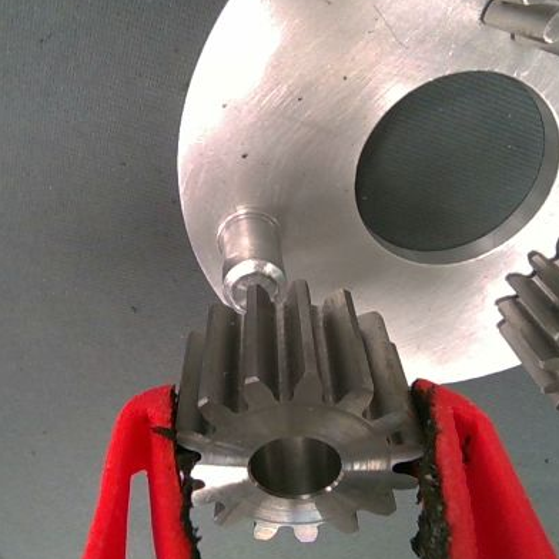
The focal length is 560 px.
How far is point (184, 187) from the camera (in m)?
0.138
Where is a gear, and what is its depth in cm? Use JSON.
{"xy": [294, 417], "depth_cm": 8.2}
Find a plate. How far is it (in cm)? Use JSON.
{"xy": [340, 87], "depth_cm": 12.6}
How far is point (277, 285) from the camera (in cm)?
12.2
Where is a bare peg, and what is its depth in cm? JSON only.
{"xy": [248, 255], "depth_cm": 12.4}
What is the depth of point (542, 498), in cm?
21.4
